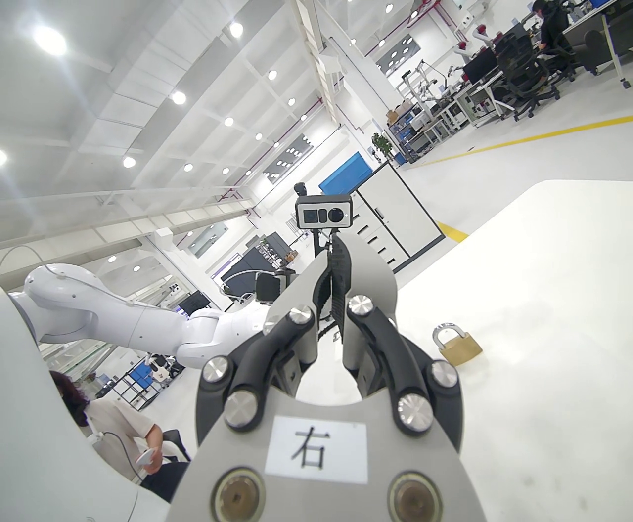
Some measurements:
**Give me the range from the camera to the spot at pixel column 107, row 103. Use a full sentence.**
The camera depth at the spot at pixel column 107, row 103 is 2.70m.

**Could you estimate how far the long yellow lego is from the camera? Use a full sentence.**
This photo doesn't show any long yellow lego.

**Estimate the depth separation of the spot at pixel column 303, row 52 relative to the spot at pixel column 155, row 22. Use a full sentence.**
From the viewpoint, the spot at pixel column 303, row 52 is farther than the spot at pixel column 155, row 22 by approximately 2.23m.

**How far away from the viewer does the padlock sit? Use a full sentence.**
The camera is separated from the padlock by 0.30m.

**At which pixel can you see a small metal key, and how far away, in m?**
There isn't a small metal key in this view.

